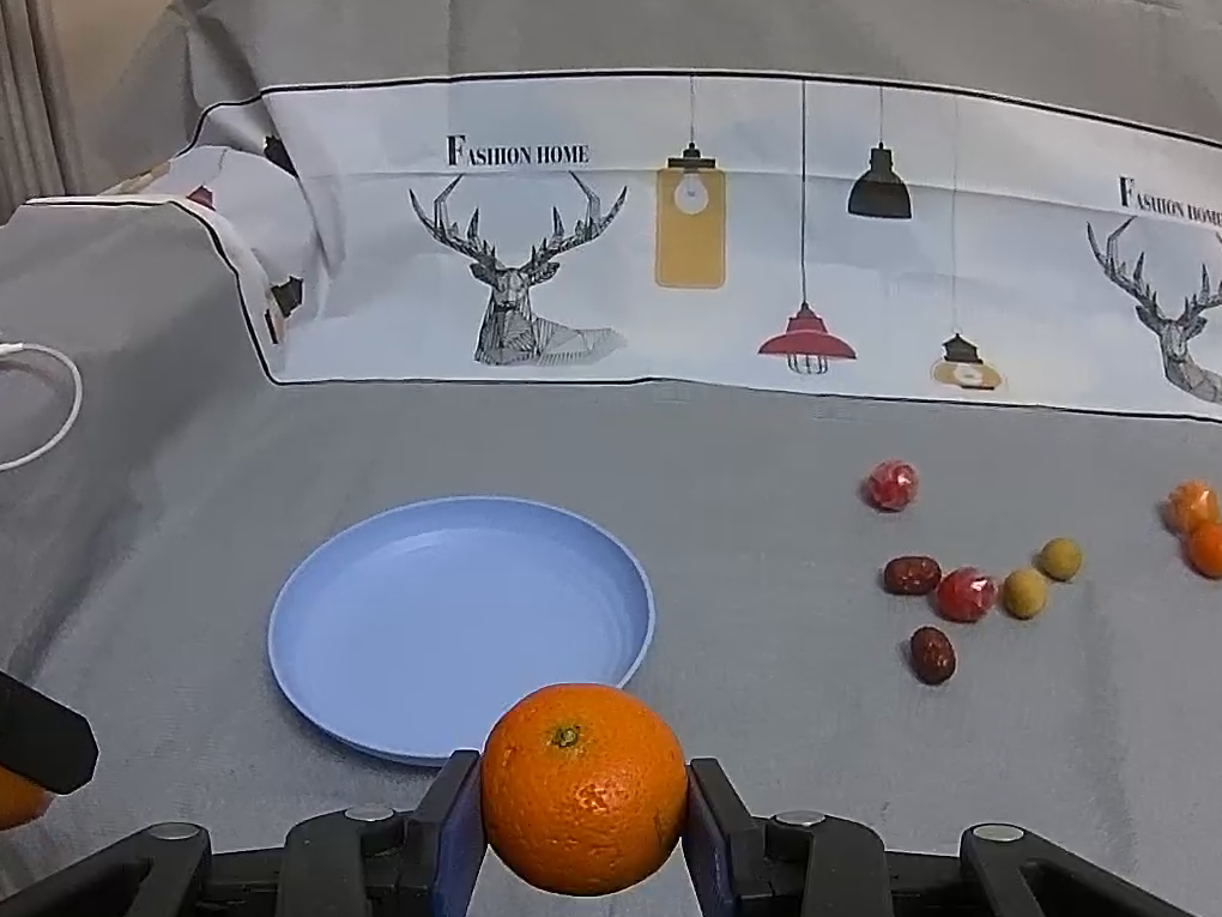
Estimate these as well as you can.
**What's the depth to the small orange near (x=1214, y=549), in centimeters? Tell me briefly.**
The distance from the camera to the small orange near (x=1214, y=549) is 48.3 centimeters.

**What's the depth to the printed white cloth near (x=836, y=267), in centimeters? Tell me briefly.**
The distance from the camera to the printed white cloth near (x=836, y=267) is 73.1 centimeters.

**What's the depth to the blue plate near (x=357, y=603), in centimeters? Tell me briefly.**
The distance from the camera to the blue plate near (x=357, y=603) is 48.5 centimeters.

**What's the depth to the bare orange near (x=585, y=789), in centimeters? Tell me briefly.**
The distance from the camera to the bare orange near (x=585, y=789) is 12.4 centimeters.

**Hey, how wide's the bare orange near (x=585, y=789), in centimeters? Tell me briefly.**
The true width of the bare orange near (x=585, y=789) is 3.0 centimeters.

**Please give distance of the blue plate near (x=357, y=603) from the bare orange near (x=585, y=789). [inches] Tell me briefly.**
The distance from the blue plate near (x=357, y=603) to the bare orange near (x=585, y=789) is 15.1 inches.

